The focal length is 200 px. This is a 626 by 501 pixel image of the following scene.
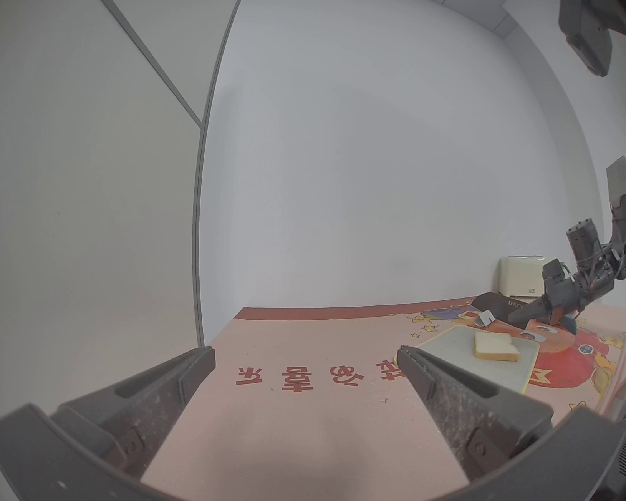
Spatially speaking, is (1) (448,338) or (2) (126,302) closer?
(2) (126,302)

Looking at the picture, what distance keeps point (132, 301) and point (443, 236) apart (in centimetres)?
84.8

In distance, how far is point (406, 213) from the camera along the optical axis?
0.656 metres

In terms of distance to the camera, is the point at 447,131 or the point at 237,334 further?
the point at 447,131

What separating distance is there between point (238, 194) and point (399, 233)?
1.797 ft

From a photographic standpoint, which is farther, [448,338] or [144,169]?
[448,338]

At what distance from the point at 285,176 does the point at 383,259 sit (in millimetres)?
419

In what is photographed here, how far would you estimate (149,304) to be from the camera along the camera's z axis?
19.5cm

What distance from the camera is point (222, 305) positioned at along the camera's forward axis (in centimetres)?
59.7

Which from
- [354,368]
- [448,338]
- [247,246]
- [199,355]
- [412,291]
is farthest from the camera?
[412,291]

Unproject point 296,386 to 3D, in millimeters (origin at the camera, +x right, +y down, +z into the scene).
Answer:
(-20, 178, 231)

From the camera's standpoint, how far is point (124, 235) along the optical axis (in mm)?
158

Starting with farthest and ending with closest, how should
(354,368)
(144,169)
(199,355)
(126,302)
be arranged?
(354,368), (144,169), (126,302), (199,355)

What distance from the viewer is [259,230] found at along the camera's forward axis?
61.2 cm

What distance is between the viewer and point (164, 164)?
0.218 metres

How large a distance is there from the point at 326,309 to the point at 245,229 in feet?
1.158

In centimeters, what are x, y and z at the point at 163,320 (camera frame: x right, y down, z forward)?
(-19.8, 9.3, 21.9)

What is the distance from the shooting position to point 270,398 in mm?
203

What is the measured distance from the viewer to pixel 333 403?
0.199m

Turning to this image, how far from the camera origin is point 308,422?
167 mm

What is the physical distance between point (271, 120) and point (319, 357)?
2.375ft

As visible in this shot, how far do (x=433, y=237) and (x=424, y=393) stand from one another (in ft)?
2.346

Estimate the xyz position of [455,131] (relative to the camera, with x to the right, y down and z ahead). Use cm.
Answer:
(62.2, -51.4, 68.9)
